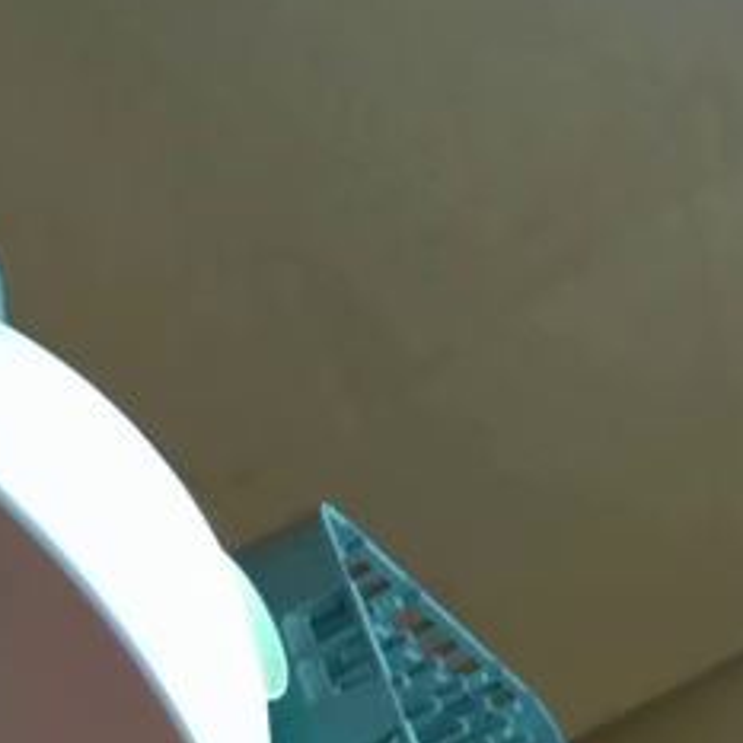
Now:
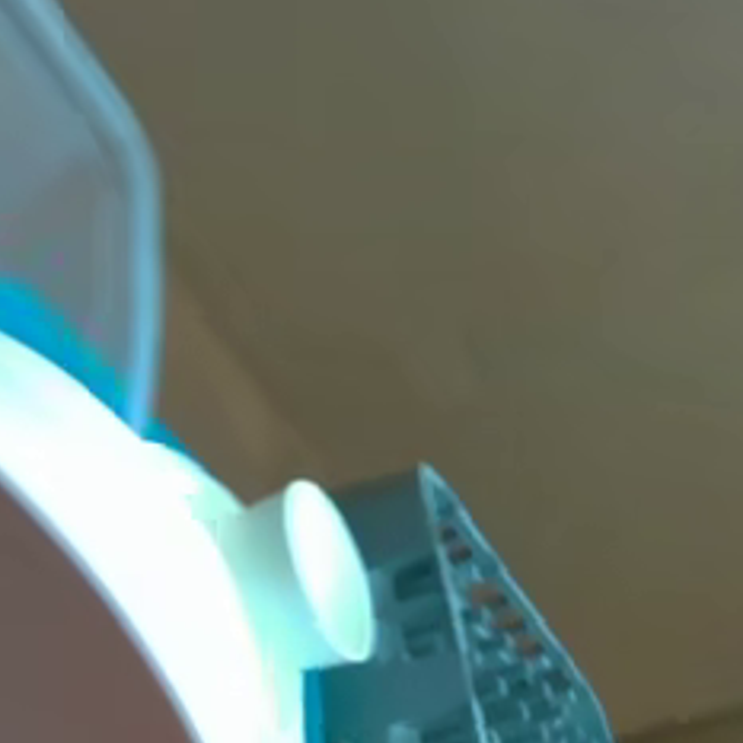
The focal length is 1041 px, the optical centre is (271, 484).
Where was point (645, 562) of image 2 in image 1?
[560, 564]
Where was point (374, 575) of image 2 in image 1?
[287, 620]
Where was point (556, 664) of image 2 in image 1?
[495, 678]
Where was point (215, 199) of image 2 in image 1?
[76, 286]
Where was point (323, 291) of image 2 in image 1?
[198, 357]
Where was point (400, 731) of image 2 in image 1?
out of view
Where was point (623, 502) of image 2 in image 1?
[525, 509]
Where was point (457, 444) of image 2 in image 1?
[356, 482]
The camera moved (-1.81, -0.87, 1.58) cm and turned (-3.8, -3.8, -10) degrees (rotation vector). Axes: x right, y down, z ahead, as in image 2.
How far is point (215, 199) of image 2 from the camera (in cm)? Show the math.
In image 1: (76, 286)
Lens distortion: small
With the camera's turn undone = (76, 286) rotated by (3.8, 3.8, 10) degrees = (187, 191)
Shift in x = 187 - 215 = -28 px
Pixels from centre = 187 - 271 = -84 px
Depth = (focal length × move right - pixels from centre × move ahead) / shift = (1041 × (-1.81) - (-84) × 1.58) / (-28) = (-1884.21 - (-132.72)) / (-28) = -1751.49 / (-28) = 62.6 cm
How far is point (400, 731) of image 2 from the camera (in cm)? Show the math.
In image 1: out of view, so can't triangulate
Depth by eye ≈ 55.5 cm
